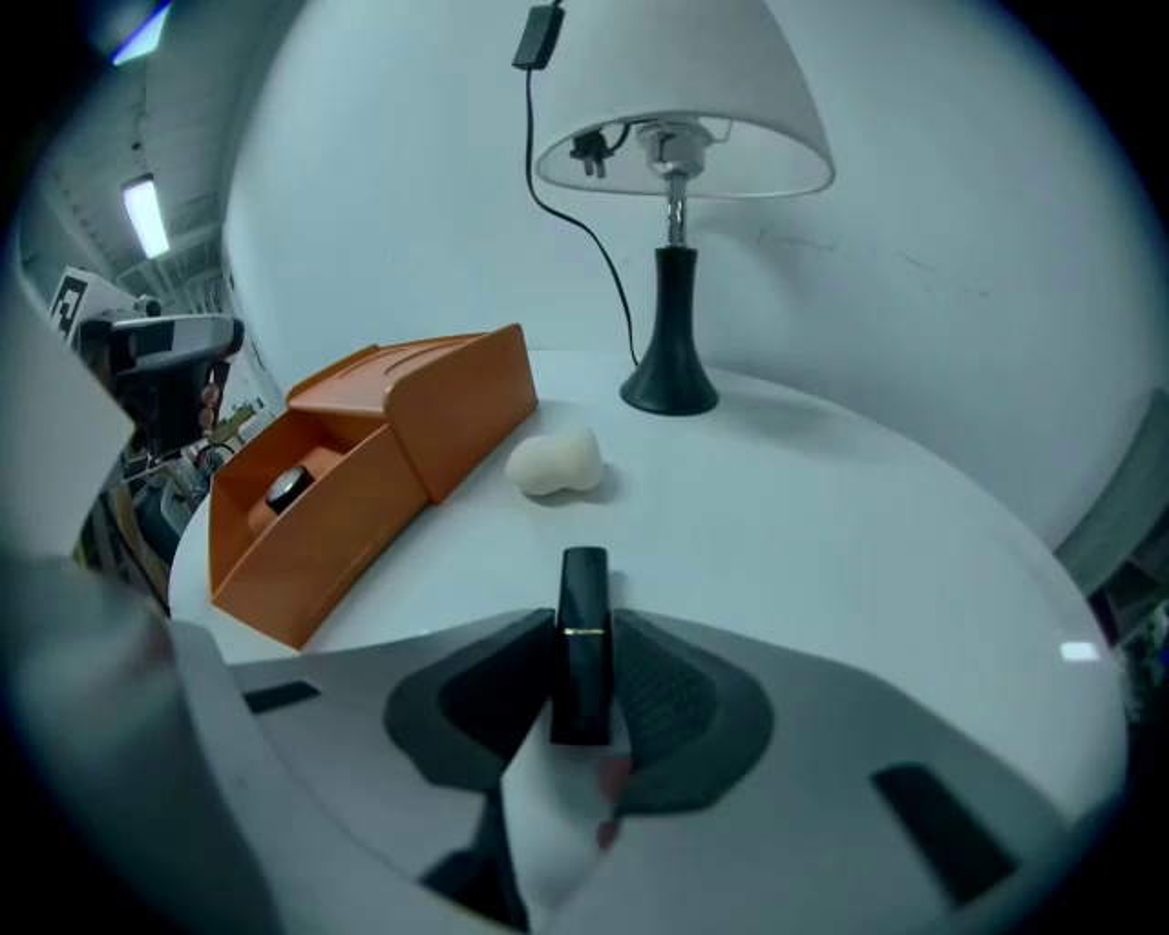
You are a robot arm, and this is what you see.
I'd like to know the width of the pale sponge. [m]
0.031 m, roughly.
What size is the pale sponge along its longest edge in m?
About 0.058 m, I think.
